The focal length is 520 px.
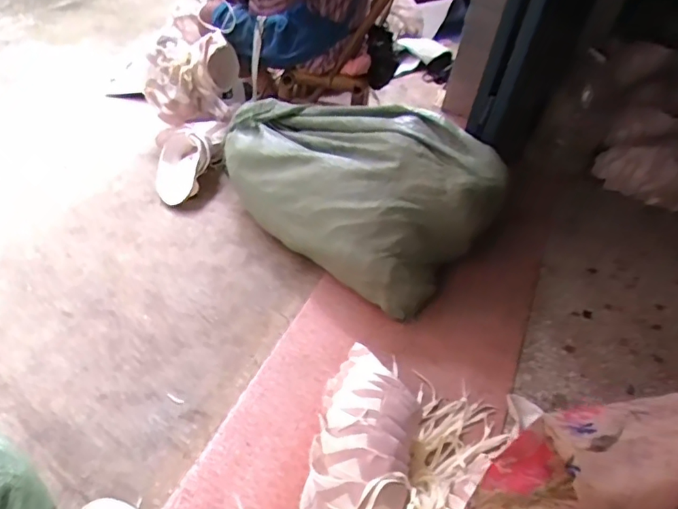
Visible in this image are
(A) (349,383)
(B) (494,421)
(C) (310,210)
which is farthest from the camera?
(C) (310,210)

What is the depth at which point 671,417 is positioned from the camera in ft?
0.962

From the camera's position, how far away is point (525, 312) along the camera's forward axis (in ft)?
4.407

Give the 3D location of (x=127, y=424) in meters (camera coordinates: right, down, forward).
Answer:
(-0.405, 0.326, 1.005)

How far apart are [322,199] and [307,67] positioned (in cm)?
69.9

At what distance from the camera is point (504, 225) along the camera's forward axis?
1443 mm

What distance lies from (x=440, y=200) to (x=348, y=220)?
20.8 cm

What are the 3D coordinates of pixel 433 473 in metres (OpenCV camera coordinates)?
(0.173, 0.402, 0.962)

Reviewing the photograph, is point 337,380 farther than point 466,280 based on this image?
No

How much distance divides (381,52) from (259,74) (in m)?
0.511

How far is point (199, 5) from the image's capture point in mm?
1783

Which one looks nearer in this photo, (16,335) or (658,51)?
(16,335)

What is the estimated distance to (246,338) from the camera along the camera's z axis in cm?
121.8

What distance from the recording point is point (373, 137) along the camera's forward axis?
49.75 inches

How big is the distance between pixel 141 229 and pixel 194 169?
0.784 feet

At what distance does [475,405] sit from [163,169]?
45.19 inches

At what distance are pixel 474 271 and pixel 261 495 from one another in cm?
77.7

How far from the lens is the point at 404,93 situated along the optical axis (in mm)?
2437

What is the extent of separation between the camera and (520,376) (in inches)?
46.76

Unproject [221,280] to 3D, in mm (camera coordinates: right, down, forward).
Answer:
(-300, 68, 1344)

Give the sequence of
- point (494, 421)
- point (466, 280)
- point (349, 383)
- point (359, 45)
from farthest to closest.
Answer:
point (359, 45) → point (466, 280) → point (494, 421) → point (349, 383)

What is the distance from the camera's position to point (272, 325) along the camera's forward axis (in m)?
1.246

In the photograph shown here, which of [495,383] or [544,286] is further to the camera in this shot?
[544,286]
